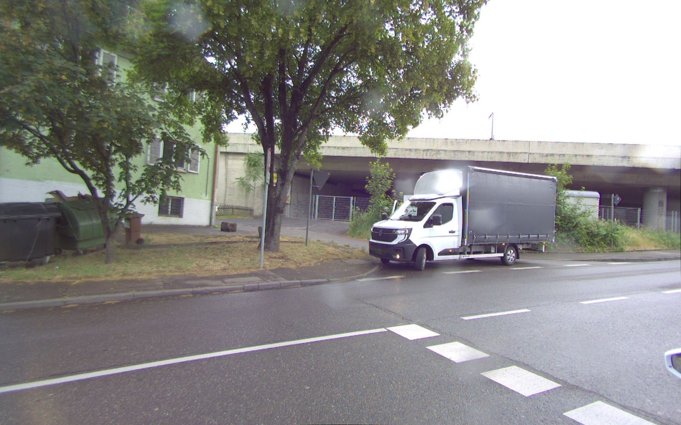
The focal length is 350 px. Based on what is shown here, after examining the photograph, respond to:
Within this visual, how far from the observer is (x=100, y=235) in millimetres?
9624

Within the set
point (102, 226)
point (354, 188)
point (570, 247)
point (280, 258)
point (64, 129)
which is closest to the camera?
point (64, 129)

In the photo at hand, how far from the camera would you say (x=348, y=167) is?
33.4m

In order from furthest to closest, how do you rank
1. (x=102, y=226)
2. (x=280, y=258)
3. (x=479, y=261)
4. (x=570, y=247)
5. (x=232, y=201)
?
1. (x=232, y=201)
2. (x=570, y=247)
3. (x=479, y=261)
4. (x=280, y=258)
5. (x=102, y=226)

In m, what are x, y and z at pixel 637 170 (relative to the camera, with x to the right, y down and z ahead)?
(25.12, -3.64, 29.77)

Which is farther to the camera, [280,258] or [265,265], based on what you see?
[280,258]

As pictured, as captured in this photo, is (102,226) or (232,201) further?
(232,201)

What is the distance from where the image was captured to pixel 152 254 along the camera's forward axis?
9.76 metres

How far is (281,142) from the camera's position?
10850 mm

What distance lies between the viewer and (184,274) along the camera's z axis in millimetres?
8069

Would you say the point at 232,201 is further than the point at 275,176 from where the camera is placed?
Yes

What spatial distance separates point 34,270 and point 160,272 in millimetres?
2387

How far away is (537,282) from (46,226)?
11791 mm

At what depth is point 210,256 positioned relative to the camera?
9.97m

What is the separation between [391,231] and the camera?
417 inches

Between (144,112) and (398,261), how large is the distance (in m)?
8.16

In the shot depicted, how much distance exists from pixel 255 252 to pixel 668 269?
1348 centimetres

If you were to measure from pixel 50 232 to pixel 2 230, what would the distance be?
87cm

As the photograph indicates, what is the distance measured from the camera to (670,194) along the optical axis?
3752 cm

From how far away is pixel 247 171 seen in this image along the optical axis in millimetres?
32281

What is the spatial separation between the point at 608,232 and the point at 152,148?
899 inches

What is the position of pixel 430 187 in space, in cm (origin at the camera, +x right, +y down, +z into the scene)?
(294, -87, 1167)

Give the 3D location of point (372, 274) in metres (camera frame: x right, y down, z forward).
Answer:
(0.79, 1.54, 9.36)
